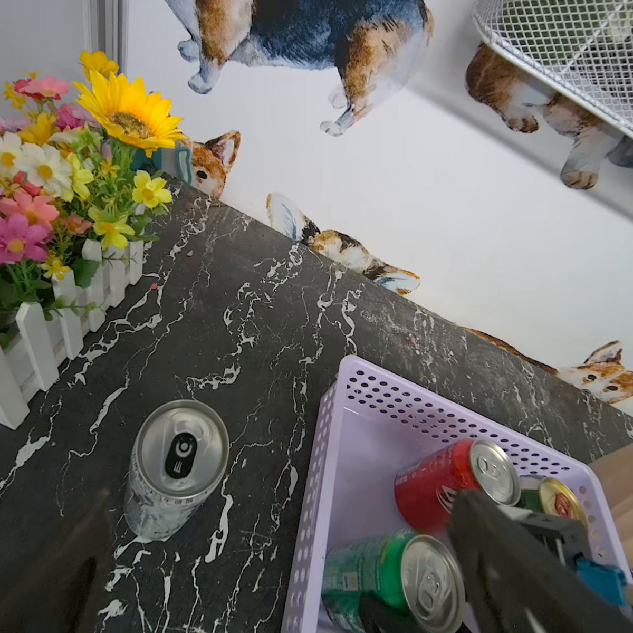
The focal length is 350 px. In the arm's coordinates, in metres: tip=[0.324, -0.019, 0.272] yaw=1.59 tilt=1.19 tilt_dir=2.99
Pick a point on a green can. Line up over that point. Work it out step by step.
Green can: at (361, 569)
Spot straight below the gripper: (165, 582)
Offset right in the image ≈ 0.136 m
Offset up in the image ≈ 0.005 m
Image right, in the arm's axes = (cos(yaw), sin(yaw)) = (cos(1.59), sin(1.59)) = (-0.019, 1.000)
Image up, in the arm's axes = (-sin(yaw), cos(yaw)) = (-1.000, -0.019)
Move = offset right · image right + offset up · image up = 0.136 · (-0.019, 1.000) + 0.005 · (-1.000, -0.019) = (-0.008, 0.136) m
Goal = tip + move = (0.324, -0.019) + (-0.008, 0.136) = (0.316, 0.117) m
Distance to move = √((-0.008)² + 0.136²) = 0.136 m
Lined up before the move (within 0.02 m)? 0.136 ≥ 0.02, so no
